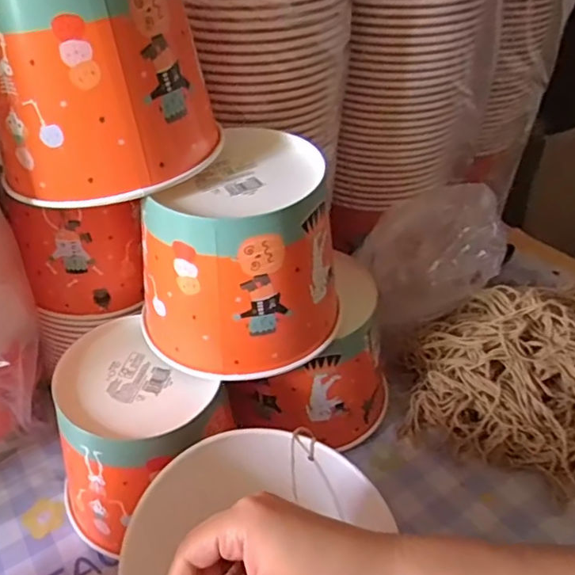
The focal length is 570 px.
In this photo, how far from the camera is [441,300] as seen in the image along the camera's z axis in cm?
59.9

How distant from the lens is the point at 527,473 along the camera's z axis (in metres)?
0.538

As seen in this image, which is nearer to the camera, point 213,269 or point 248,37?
point 213,269

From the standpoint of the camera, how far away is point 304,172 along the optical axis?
39.9 cm

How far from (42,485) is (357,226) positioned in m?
0.418

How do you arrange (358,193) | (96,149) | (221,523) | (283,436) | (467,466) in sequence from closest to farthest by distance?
(221,523) → (96,149) → (283,436) → (467,466) → (358,193)

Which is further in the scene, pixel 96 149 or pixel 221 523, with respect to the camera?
pixel 96 149

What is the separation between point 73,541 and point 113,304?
0.666 ft

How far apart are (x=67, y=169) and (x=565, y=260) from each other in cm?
69.5

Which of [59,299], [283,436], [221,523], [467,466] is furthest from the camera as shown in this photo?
[467,466]

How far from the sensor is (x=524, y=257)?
0.819 meters

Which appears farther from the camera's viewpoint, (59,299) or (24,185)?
(59,299)

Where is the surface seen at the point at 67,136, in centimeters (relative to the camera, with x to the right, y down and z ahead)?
(-13.8, -9.5, 34.0)

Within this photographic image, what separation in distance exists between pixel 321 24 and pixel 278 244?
187mm

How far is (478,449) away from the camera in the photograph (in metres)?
0.547

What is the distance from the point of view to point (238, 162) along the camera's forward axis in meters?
0.424

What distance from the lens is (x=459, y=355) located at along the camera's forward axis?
0.573m

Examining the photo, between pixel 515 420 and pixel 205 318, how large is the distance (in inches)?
12.27

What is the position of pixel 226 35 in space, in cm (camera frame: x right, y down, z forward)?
(-4.6, -19.0, 42.0)

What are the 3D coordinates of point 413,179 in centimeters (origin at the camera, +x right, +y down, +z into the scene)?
(13.2, -11.7, 62.8)

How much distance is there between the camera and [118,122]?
0.343 metres

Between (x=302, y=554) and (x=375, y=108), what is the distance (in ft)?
1.425

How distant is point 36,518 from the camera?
0.476 meters
